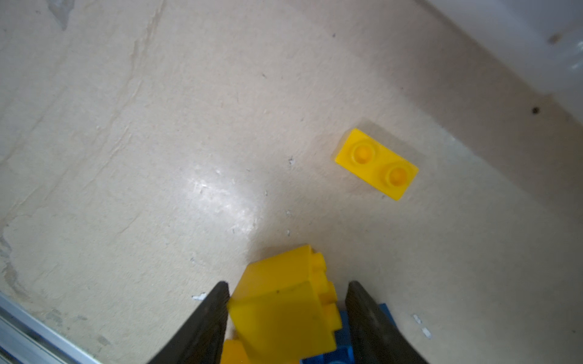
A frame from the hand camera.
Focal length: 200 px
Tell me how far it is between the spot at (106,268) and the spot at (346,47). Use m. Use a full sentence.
Going straight from the spot at (106,268) to the spot at (346,47) covers 0.185 metres.
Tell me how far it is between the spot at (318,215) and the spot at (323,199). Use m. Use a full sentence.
Going straight from the spot at (318,215) to the spot at (323,199) covers 0.009 metres.
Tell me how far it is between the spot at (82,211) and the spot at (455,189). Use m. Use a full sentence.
Going straight from the spot at (82,211) to the spot at (455,189) covers 0.214 metres.
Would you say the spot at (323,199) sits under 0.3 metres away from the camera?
yes
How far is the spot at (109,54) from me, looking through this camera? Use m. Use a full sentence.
From the viewpoint of this photo, the spot at (109,54) is 0.113 metres away.
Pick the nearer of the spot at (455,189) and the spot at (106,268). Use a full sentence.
In this photo, of the spot at (455,189) and the spot at (106,268), the one closer to the camera is the spot at (455,189).
